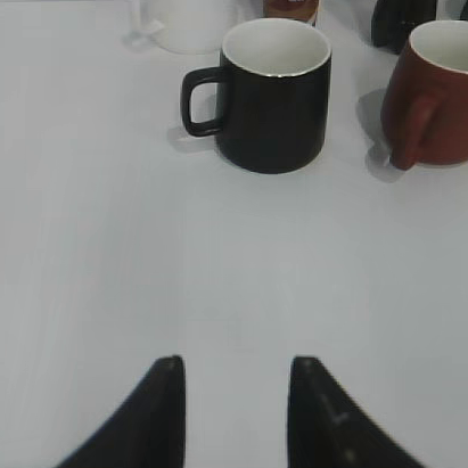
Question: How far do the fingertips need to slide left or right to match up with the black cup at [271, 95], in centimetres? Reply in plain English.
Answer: The side-to-side move that centers the gripper on the black cup at [271, 95] is 2.9 cm to the right.

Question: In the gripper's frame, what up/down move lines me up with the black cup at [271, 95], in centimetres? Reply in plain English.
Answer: The up/down offset of the black cup at [271, 95] from the tool axis, in the end effector's frame, is 3.2 cm up.

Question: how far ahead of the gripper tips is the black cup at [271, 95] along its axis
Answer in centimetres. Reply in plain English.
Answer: The approach-axis offset between the TCP and the black cup at [271, 95] is 29.7 cm.

